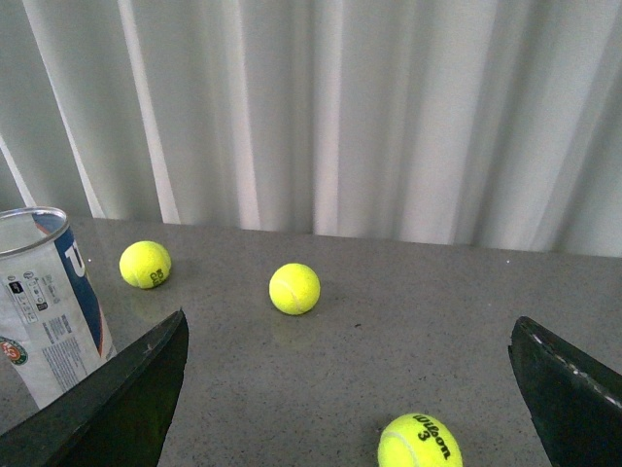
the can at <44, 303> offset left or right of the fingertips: Left by 21.5 cm.
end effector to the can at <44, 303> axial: 15.4 cm.
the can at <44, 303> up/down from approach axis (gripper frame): Down by 12.2 cm.
